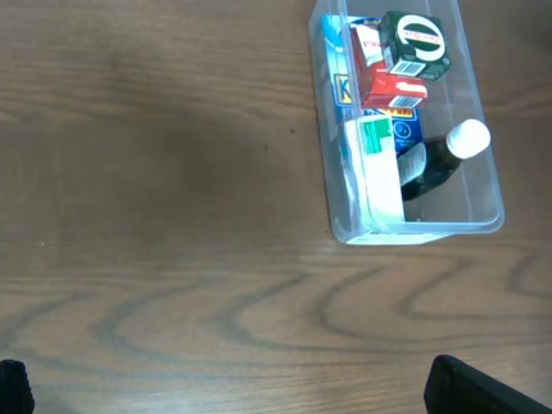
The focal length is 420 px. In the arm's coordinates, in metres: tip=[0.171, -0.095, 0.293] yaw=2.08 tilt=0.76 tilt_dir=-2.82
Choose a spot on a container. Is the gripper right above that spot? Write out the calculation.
Container: pixel (460, 210)
Where the gripper would land: (157, 359)
Offset right in the image ≈ 0.284 m
Offset up in the image ≈ 0.143 m
Image right, in the arm's axes = (cos(yaw), sin(yaw)) = (cos(2.08), sin(2.08)) = (-0.487, 0.873)
Image up, in the arm's axes = (-sin(yaw), cos(yaw)) = (-0.873, -0.487)
Move = offset right × image right + offset up × image up = 0.284 × (-0.487, 0.873) + 0.143 × (-0.873, -0.487) = (-0.263, 0.178) m
Goal = tip + move = (0.171, -0.095) + (-0.263, 0.178) = (-0.092, 0.083) m
Distance to move = √((-0.263)² + 0.178²) = 0.318 m
Lined up (within 0.02 m)? 0.318 ≥ 0.02, so no
